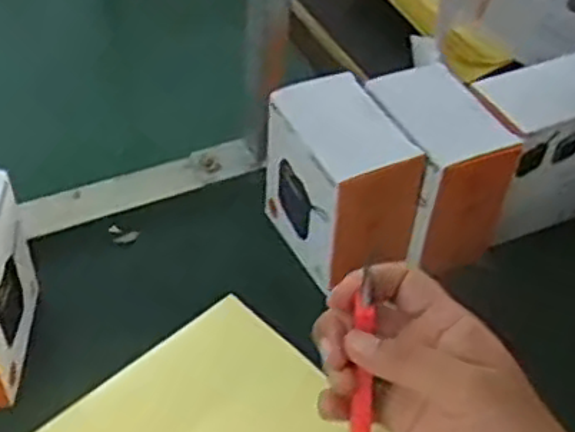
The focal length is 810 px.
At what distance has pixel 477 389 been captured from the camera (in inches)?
13.77

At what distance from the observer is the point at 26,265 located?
21.26 inches

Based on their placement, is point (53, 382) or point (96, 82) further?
point (96, 82)

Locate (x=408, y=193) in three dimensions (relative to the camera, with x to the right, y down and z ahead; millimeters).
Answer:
(79, -14, 529)

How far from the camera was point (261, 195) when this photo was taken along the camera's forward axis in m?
0.614

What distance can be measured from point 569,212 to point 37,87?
0.724 m

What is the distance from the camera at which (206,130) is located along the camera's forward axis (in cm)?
113.1

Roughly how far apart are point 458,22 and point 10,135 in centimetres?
65.0

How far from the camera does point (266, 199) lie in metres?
0.610

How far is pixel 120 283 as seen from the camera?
1.925 ft

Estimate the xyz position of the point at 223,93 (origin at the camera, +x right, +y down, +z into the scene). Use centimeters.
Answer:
(-8.5, -16.3, 108.7)

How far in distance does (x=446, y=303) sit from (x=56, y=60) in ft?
2.606

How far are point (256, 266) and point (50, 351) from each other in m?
0.159

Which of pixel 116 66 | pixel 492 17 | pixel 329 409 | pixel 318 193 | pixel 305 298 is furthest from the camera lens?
pixel 116 66

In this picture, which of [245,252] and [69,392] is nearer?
[69,392]

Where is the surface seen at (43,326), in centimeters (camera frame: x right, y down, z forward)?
(-17.0, 7.7, 55.5)

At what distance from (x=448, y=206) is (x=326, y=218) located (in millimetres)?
91

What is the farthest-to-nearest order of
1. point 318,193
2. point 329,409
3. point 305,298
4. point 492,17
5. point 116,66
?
point 116,66 → point 492,17 → point 305,298 → point 318,193 → point 329,409

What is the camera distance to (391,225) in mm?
542

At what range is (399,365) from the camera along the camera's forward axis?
1.188 ft

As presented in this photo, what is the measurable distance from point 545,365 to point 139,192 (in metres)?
0.347

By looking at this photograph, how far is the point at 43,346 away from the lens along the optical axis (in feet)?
1.784

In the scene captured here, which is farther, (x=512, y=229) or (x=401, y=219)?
(x=512, y=229)
